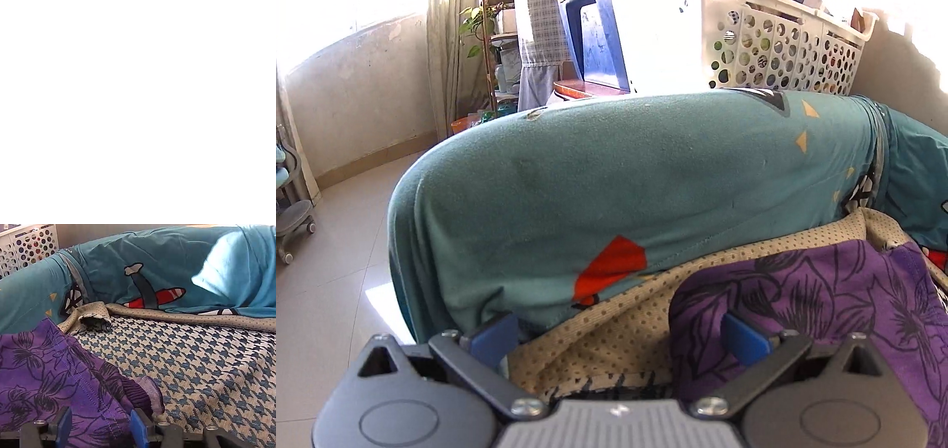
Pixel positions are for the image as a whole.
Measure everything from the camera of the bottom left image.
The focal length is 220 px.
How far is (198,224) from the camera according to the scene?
0.421 metres

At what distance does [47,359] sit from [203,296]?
316 millimetres

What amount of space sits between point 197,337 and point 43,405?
26.9 centimetres

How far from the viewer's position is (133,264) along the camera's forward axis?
484 mm

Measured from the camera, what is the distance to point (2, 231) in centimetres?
43.1

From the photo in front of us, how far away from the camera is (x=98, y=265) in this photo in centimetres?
52.5

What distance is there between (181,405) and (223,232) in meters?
0.330

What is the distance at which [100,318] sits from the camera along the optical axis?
1.446ft

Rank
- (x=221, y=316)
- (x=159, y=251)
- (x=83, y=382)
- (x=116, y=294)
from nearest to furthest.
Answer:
(x=83, y=382) < (x=221, y=316) < (x=159, y=251) < (x=116, y=294)

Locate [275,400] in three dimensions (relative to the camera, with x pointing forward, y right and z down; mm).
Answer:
(232, 176, 72)

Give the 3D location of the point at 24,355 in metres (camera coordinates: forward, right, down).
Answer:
(0.273, -0.152, 0.024)

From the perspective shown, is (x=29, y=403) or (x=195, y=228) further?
(x=195, y=228)

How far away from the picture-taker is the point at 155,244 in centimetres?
44.7

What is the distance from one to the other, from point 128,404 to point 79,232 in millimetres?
575

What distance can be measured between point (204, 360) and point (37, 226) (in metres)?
0.529

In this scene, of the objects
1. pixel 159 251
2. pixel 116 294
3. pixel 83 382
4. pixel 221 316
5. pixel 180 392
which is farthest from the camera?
pixel 116 294

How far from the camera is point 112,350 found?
381 mm

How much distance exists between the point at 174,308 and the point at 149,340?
0.112 meters

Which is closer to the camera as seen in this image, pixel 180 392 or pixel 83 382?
pixel 83 382

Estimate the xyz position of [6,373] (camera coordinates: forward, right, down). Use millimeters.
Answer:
(252, -170, 47)

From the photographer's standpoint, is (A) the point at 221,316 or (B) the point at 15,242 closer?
(A) the point at 221,316

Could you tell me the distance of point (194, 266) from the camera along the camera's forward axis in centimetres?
42.4

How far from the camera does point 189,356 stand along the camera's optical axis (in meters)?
0.335
